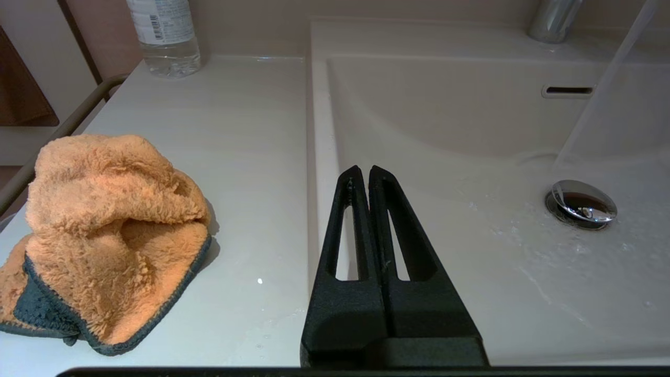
- which of the yellow-orange towel located at (104, 230) and the spot at (610, 236) does the camera see from farther away
- the spot at (610, 236)
- How far away does the spot at (607, 196) sit from the point where this was shot in centimetres?
- 36.1 centimetres
- Range to the spot at (642, 121) in centimetres?
- 43.0 centimetres
- distance from camera to the spot at (99, 297) in centimetres?
- 17.7 centimetres
- I want to know how far the spot at (610, 236) is from the yellow-orange towel located at (104, 230). I need it in centimetres.
- 41.8 centimetres
- What distance is there between the spot at (607, 196) and the spot at (607, 357) in centimetres?
- 19.3 centimetres
- What's the distance between the spot at (261, 355) and the spot at (612, 243) in centimetres?
- 33.1 centimetres
- How far is the spot at (261, 355) from me, looking through this camera in centimetres?
- 19.9 centimetres
